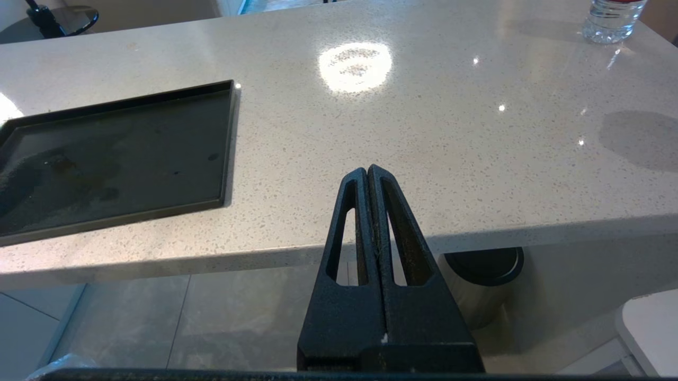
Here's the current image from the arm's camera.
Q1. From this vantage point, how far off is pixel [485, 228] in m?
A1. 0.320 m

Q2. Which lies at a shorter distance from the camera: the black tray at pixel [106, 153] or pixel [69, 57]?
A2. The black tray at pixel [106, 153]

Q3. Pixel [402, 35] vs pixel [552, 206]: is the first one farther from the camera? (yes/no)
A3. Yes

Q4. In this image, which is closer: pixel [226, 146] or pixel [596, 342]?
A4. Pixel [226, 146]

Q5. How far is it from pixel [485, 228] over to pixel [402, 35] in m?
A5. 0.394 m

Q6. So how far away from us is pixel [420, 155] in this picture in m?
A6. 0.388 m

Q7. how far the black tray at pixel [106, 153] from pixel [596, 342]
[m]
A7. 0.895 m

